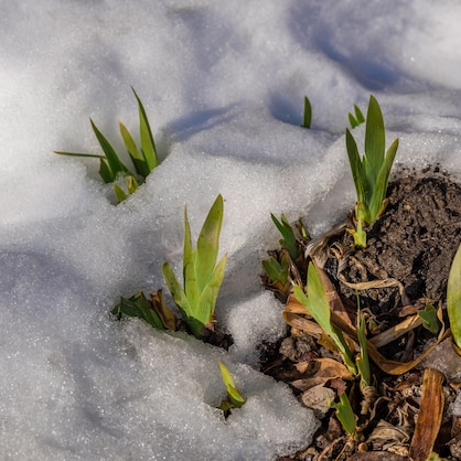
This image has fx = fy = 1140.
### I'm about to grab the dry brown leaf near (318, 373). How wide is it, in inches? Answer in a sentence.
Width-wise, the dry brown leaf near (318, 373) comes in at 0.8 in.

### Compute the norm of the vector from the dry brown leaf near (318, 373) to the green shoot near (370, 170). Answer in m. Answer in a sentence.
The dry brown leaf near (318, 373) and the green shoot near (370, 170) sit about 0.176 m from each other.

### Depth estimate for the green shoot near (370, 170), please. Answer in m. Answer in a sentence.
The distance from the camera to the green shoot near (370, 170) is 0.960 m.

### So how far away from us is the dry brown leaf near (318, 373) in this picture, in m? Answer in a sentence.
Along the camera's viewing axis, the dry brown leaf near (318, 373) is 0.938 m out.

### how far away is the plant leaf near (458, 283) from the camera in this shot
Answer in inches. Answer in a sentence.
The plant leaf near (458, 283) has a depth from the camera of 34.3 in.

